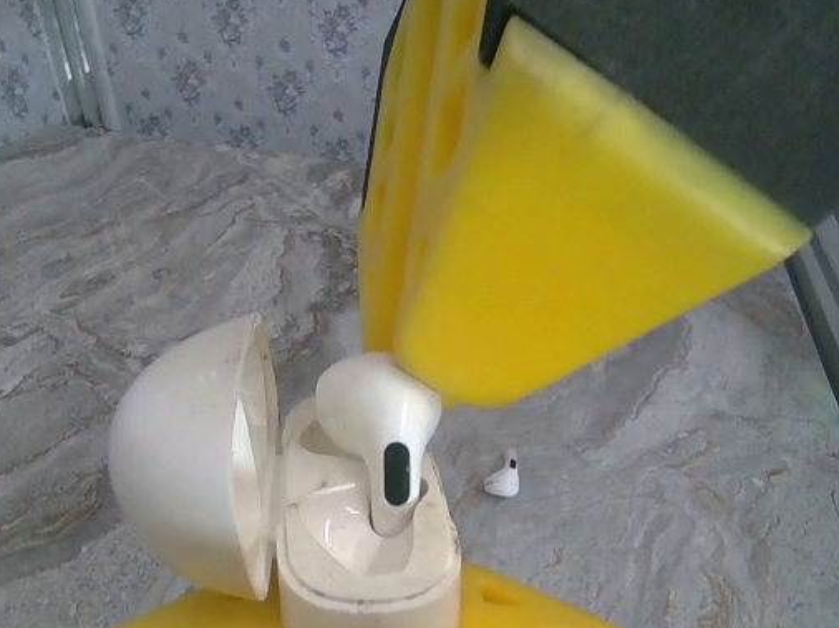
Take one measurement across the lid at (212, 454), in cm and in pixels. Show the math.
Actual size ≈ 1.8 cm
Edge pixels: (109, 449), (273, 457)
Size in the image = √((273 - 109)² + (457 - 449)²) = 164 px
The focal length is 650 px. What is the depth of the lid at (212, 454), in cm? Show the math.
Depth = focal length × actual size / size in the image = 650 × 1.8 / 164 = 7.1 cm
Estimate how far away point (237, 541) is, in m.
0.067
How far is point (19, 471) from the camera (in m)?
0.324
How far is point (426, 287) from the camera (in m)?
0.069
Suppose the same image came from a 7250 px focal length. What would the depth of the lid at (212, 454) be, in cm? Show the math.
Depth = focal length × actual size / size in the image = 7250 × 1.8 / 164 = 79.6 cm
